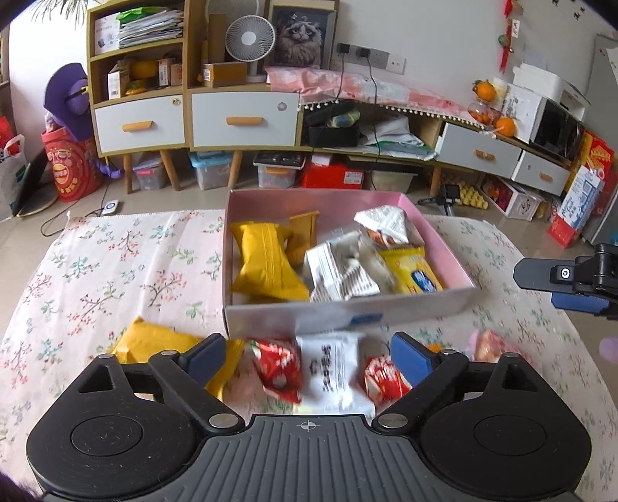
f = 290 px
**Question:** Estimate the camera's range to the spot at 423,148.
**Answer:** approx. 995 millimetres

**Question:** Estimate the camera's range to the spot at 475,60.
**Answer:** approx. 953 millimetres

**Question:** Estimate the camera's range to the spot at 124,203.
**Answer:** approx. 961 millimetres

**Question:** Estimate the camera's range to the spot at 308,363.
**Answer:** approx. 227 millimetres

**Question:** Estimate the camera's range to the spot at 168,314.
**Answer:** approx. 264 millimetres

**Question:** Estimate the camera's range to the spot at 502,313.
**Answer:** approx. 309 millimetres

